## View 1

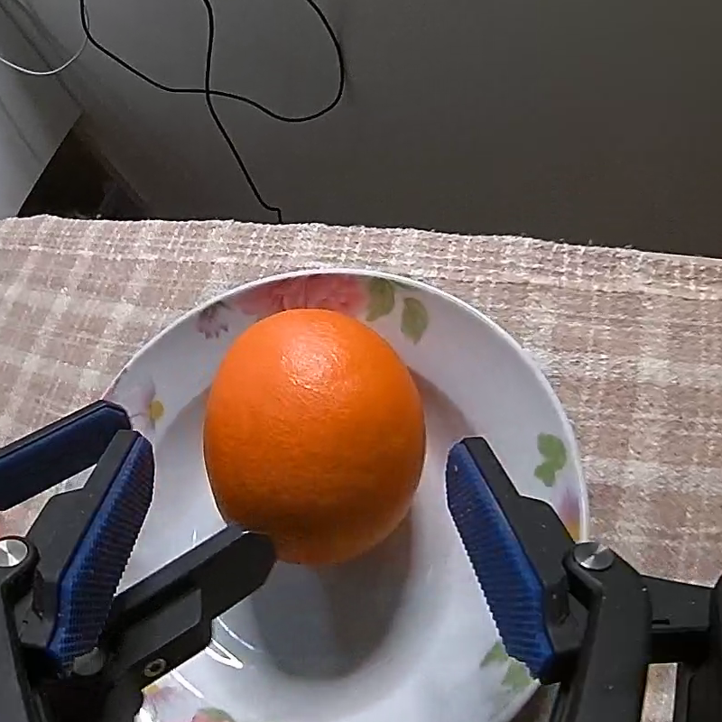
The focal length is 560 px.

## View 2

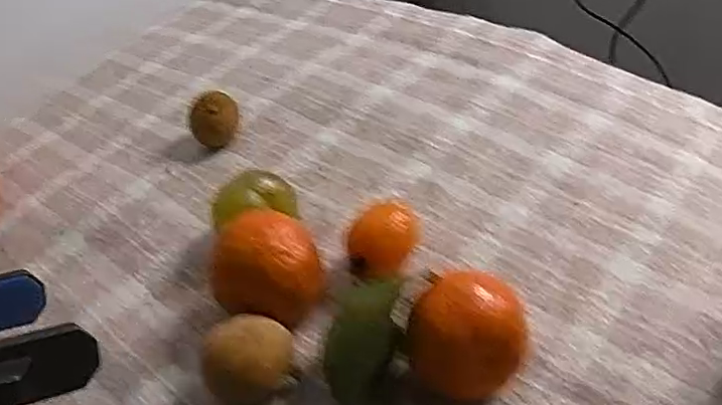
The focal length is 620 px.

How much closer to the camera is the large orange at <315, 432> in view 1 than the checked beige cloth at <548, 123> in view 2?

135 mm

